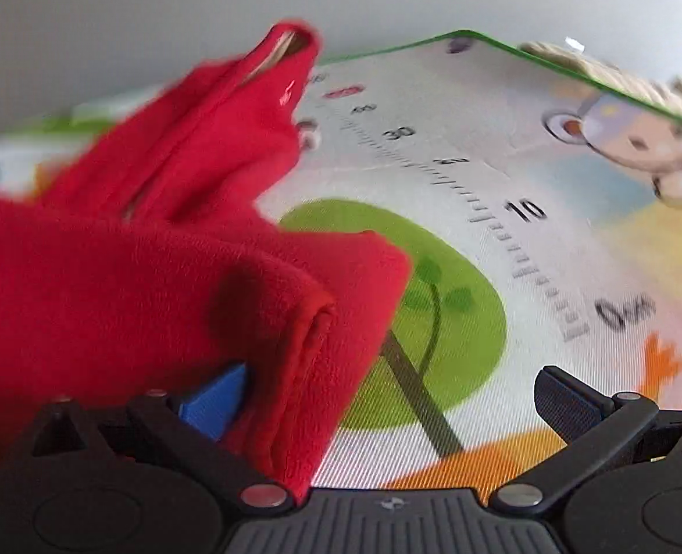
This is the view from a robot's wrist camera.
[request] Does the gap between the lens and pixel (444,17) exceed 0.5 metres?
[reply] Yes.
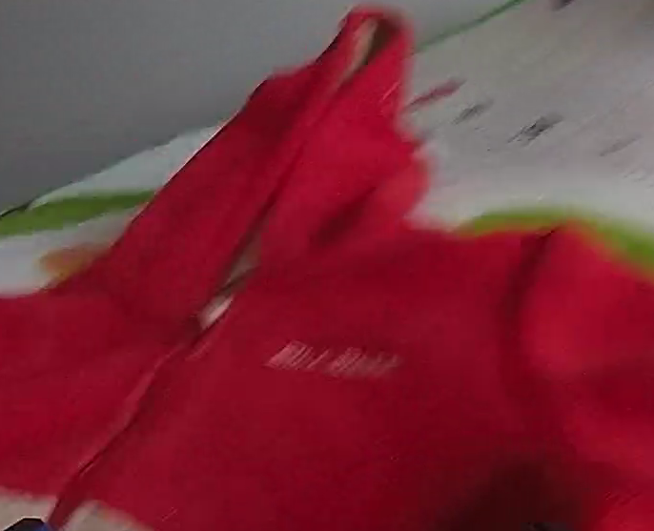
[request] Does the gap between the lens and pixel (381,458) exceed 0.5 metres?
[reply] No.
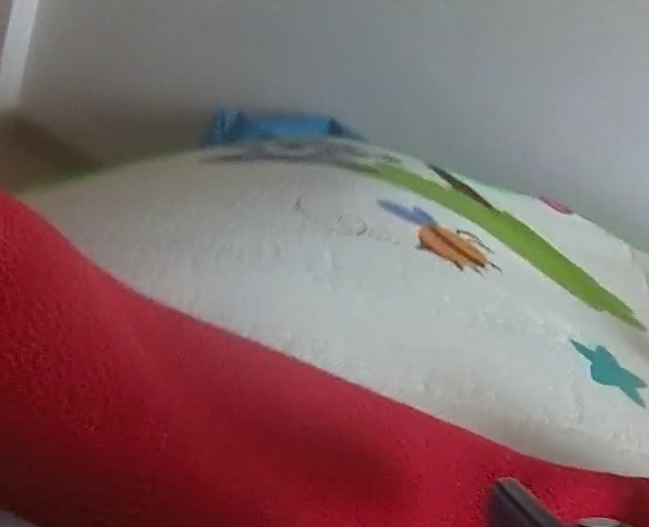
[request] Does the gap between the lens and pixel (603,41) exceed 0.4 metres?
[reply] Yes.
